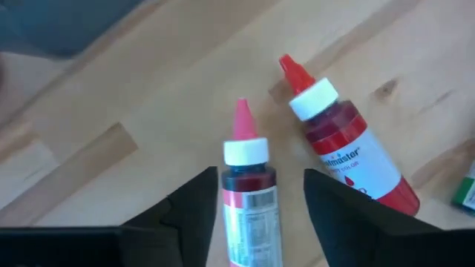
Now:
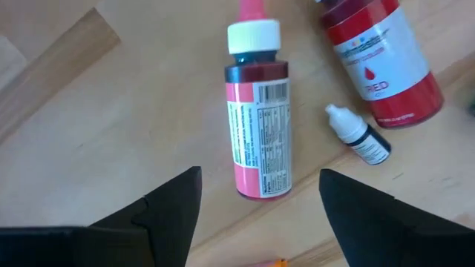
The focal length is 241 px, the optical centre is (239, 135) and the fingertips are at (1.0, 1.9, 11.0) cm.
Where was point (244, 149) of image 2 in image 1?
[237, 249]
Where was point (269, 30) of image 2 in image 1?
[259, 147]
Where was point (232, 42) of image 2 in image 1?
[228, 156]
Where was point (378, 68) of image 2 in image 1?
[355, 177]
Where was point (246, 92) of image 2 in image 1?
[237, 199]
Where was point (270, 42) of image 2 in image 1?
[260, 157]
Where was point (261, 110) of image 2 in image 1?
[250, 216]
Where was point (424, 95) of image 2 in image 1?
[400, 199]
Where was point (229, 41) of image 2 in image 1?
[225, 155]
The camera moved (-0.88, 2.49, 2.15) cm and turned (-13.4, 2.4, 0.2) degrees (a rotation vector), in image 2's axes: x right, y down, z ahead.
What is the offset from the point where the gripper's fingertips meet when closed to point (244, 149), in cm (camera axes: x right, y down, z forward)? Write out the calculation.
Match in image 1: (237, 249)
Lens distortion: small
With the camera's turn undone = (237, 249) rotated by (13.4, -2.4, -0.2) degrees = (228, 186)
Parallax in y = 186 − 149 = 37 px
Pixels from centre = 186 − 135 = 51 px
Depth = (focal length × move down − pixels from centre × move ahead) ÷ parallax = (241 × 2.49 − 51 × 2.15) ÷ 37 = (600.09 − 109.65) ÷ 37 = 490.44 ÷ 37 = 13.3 cm
Right of the camera = (x − centre x) × depth ÷ focal length = (244 − 239) × 13.3 ÷ 241 = 0.3 cm
Down from the camera = (y − centre y) × depth ÷ focal length = (149 − 135) × 13.3 ÷ 241 = 0.8 cm
From the fingertips = (right, down, depth) − fingertips = (0.3, 0.8, 13.3) − (1.0, 1.9, 11.0) = (-0.7, -1.1, 2.3) cm
Would the fingertips close on that exact spot? no
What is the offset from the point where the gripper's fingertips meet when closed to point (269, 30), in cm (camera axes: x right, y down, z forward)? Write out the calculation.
Match in image 1: (259, 147)
Lens distortion: small
With the camera's turn undone = (259, 147) rotated by (13.4, -2.4, -0.2) degrees = (249, 90)
Parallax in y = 90 − 30 = 60 px
Pixels from centre = 90 − 135 = -45 px
Depth = (focal length × move down − pixels from centre × move ahead) ÷ parallax = (241 × 2.49 − (-45) × 2.15) ÷ 60 = (600.09 − (-96.75)) ÷ 60 = 696.84 ÷ 60 = 11.6 cm
Right of the camera = (x − centre x) × depth ÷ focal length = (269 − 239) × 11.6 ÷ 241 = 1.4 cm
Down from the camera = (y − centre y) × depth ÷ focal length = (30 − 135) × 11.6 ÷ 241 = -5.1 cm
From the fingertips = (right, down, depth) − fingertips = (1.4, -5.1, 11.6) − (1.0, 1.9, 11.0) = (0.4, -7.0, 0.6) cm
Would the fingertips close on that exact spot? no
